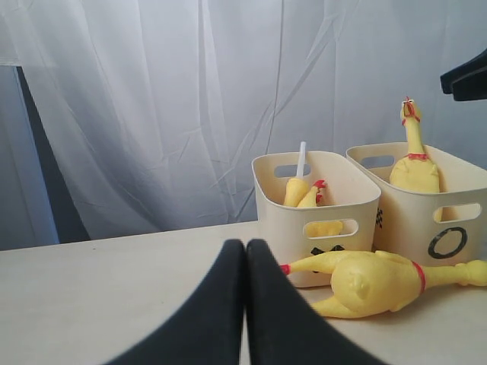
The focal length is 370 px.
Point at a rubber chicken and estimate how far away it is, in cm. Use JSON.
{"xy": [373, 283], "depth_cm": 47.9}
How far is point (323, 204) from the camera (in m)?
0.774
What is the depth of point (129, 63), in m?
0.798
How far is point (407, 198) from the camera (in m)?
0.556
